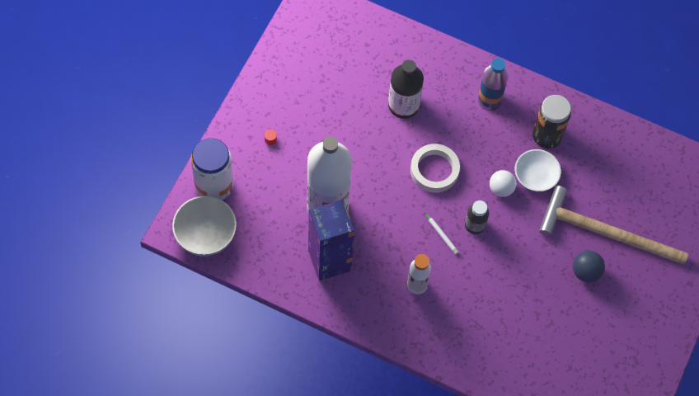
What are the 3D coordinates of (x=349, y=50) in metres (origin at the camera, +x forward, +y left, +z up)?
(3.350, 0.001, 0.329)

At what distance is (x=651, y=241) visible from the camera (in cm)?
315.6

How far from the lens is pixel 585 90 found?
4.39 m

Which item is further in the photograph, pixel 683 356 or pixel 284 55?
pixel 284 55

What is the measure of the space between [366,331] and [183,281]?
1139 mm

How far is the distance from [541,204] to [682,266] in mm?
324

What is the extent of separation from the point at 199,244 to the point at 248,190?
163 mm

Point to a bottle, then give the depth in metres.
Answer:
(419, 274), 3.026 metres

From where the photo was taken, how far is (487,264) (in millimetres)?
3149

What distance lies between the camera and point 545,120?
316.0 cm

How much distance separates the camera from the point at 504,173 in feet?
10.42

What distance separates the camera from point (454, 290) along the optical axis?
3.12 meters

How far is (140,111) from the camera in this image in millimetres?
4318

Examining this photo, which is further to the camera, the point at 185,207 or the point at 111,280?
the point at 111,280

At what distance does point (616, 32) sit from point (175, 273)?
149.6 cm

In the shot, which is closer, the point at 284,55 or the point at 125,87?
the point at 284,55

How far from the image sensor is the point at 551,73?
4410 millimetres

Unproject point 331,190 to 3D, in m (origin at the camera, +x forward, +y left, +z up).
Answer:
(3.003, 0.035, 0.016)
